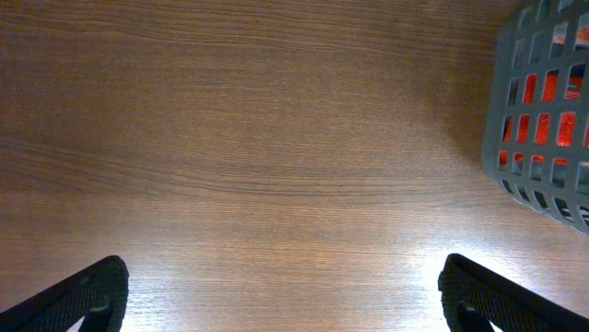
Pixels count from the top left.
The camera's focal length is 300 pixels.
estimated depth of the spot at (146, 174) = 33.8 cm.
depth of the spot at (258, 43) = 32.4 cm.
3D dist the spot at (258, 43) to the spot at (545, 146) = 28.8 cm.
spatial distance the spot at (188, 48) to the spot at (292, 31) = 11.4 cm.
